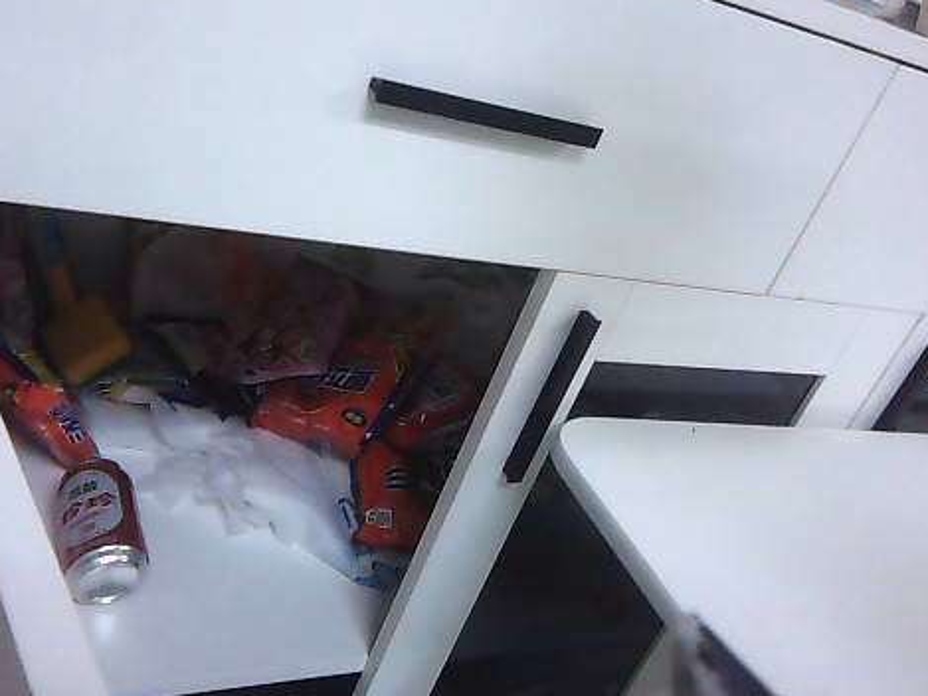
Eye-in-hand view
Find the depth of the drawer handle at (388, 91). -> 18.2 inches
